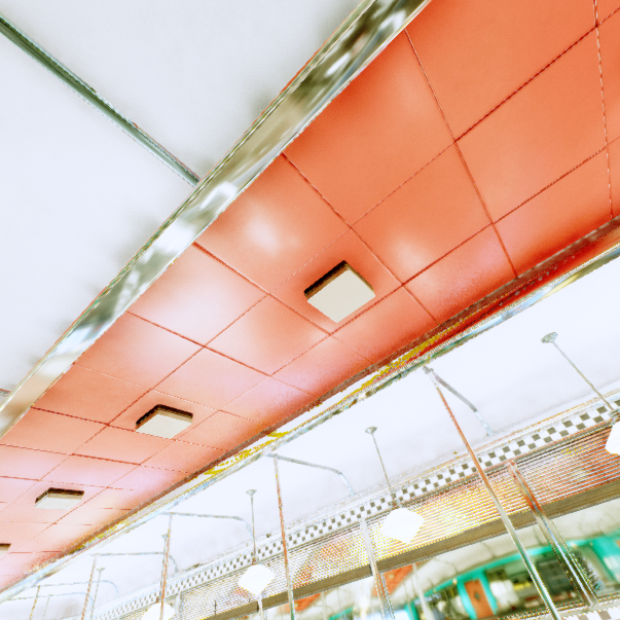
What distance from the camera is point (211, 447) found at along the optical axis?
140 inches

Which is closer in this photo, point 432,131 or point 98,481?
point 432,131

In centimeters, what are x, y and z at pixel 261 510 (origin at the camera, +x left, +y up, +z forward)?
(75, -312, 508)

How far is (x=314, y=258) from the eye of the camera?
79.1 inches

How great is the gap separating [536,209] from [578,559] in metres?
3.22

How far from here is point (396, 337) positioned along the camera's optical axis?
2748mm

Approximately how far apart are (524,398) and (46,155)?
14.4 ft

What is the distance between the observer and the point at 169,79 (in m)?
1.19

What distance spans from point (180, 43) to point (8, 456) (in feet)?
11.9

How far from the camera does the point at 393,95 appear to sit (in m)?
1.46

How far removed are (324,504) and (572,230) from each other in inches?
173

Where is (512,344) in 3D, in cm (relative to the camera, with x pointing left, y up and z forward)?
(-185, -32, 297)

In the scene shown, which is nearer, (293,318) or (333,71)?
(333,71)

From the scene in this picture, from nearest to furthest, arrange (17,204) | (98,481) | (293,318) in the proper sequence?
(17,204) → (293,318) → (98,481)

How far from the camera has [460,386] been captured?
11.1ft

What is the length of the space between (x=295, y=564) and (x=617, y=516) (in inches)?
153

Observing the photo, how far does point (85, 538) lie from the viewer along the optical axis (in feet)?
16.1

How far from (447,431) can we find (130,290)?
378cm

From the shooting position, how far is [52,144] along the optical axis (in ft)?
4.16

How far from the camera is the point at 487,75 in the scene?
148 cm

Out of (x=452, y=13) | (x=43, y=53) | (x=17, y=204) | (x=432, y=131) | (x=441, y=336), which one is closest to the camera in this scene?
(x=43, y=53)

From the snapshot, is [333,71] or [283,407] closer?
[333,71]

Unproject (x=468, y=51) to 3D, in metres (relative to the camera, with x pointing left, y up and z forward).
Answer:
(-0.67, 1.09, 1.40)
